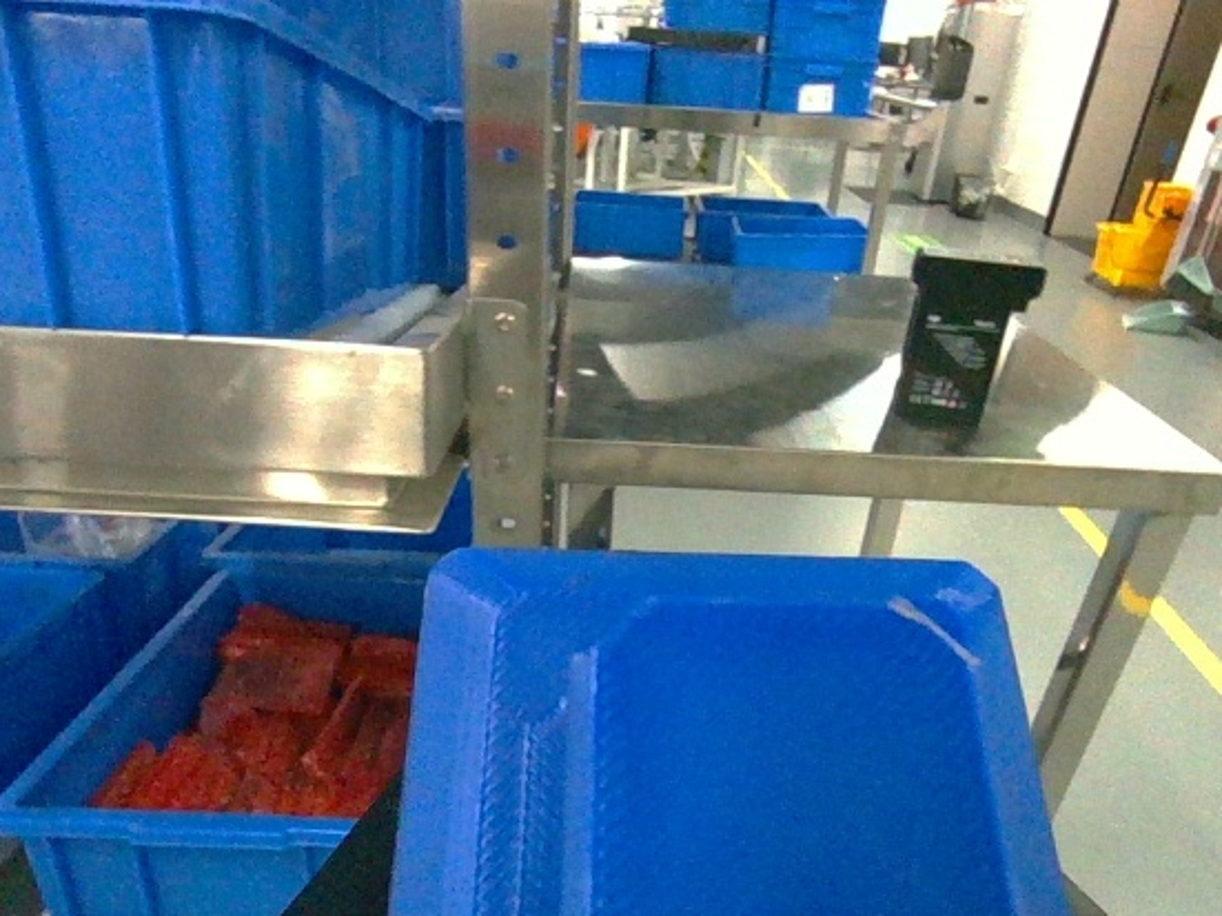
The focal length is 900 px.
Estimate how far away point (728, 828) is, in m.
0.062
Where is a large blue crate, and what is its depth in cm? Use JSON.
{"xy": [724, 810], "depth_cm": 6.2}
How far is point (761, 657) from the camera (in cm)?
6.4
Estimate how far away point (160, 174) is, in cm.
41.2
